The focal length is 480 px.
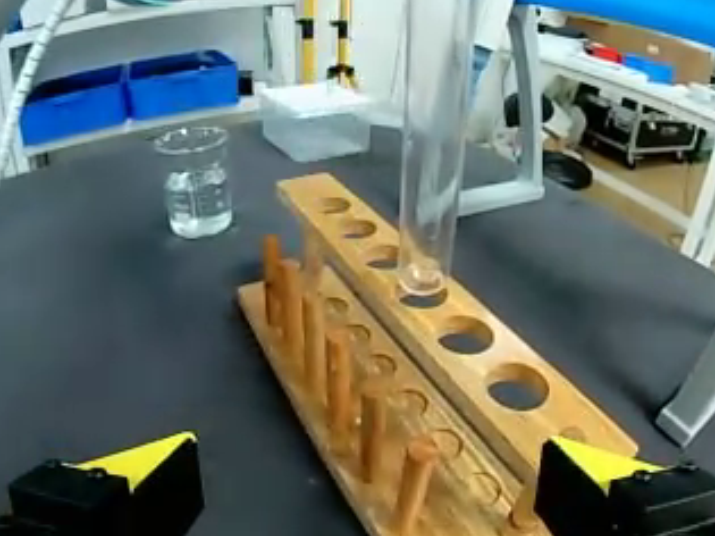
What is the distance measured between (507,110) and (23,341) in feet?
5.844

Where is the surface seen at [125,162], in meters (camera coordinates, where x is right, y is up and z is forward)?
(-0.308, 0.140, 0.575)

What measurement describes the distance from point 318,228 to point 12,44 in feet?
5.573

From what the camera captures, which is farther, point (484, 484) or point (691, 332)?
point (691, 332)

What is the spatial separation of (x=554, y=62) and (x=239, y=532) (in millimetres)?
2148

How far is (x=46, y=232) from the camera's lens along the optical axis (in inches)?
16.30

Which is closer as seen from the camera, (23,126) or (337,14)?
(23,126)

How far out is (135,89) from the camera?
1.468m

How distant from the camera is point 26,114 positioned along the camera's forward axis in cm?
132.3

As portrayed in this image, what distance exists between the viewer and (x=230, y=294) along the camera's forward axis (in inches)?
13.26

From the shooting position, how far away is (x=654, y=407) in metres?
0.241

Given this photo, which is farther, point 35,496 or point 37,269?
point 37,269

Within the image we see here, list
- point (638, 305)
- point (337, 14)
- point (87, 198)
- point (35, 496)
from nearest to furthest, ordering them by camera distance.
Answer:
point (35, 496), point (638, 305), point (87, 198), point (337, 14)

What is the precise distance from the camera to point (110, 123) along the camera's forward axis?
1503 mm

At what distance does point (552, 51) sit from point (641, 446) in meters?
2.149

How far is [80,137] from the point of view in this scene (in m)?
1.474

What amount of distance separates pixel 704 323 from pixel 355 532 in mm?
307

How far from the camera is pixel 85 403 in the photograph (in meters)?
0.242

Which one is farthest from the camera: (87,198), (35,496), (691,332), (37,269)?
(87,198)

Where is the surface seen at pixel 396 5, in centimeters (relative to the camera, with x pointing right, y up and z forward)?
(20.0, 142.7, 232.7)

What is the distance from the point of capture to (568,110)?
2808 millimetres

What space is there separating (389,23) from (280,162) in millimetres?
2203

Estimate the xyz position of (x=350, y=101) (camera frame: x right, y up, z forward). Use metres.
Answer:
(-0.009, 0.202, 0.556)
